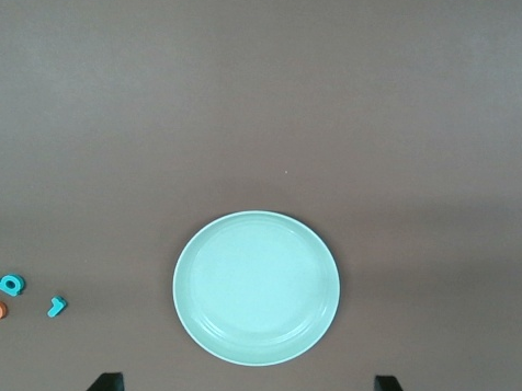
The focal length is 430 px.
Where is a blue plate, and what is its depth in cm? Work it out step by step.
Location: (254, 277)
Edge pixels: (173, 288), (339, 288)
Span in the image = 339 − 173 = 166 px
True span ≈ 19.7 cm
Distance from the camera = focal length × true span / span in the image = 430 × 19.7 / 166 = 51.0 cm
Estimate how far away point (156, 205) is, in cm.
50.3
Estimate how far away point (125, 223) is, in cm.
50.9
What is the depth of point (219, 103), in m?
0.47
